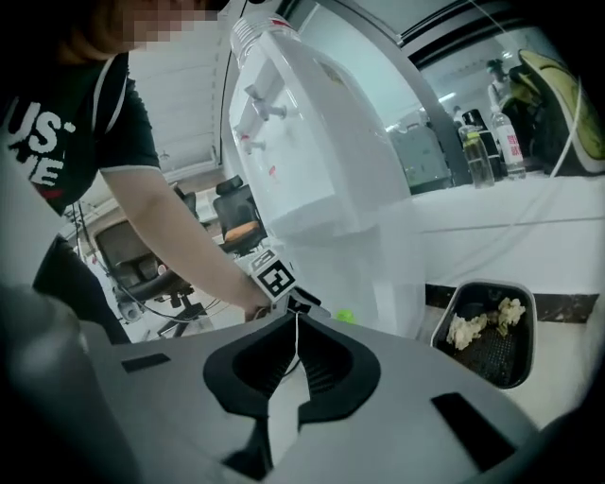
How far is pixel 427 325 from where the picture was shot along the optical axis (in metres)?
0.355

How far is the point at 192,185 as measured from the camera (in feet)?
8.777

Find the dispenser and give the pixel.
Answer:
[312, 143]

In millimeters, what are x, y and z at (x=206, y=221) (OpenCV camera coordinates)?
(-2141, -449, 2765)

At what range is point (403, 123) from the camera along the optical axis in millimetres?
506

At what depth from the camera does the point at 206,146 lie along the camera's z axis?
2431mm

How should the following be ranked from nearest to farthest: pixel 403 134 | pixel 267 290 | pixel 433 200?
1. pixel 267 290
2. pixel 433 200
3. pixel 403 134

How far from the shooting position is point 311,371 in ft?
0.246

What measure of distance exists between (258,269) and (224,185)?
1655mm

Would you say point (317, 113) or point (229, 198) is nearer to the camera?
point (317, 113)

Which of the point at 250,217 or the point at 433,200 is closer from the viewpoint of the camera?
the point at 433,200

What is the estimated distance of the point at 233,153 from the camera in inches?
89.70

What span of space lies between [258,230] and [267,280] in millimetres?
1068

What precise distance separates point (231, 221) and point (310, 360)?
63.78 inches

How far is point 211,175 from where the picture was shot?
289.6cm

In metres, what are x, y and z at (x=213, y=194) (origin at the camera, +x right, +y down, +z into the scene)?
(-2.047, -1.078, 2.811)

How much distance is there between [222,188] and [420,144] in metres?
1.808

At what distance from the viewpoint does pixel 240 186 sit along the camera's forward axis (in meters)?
1.494
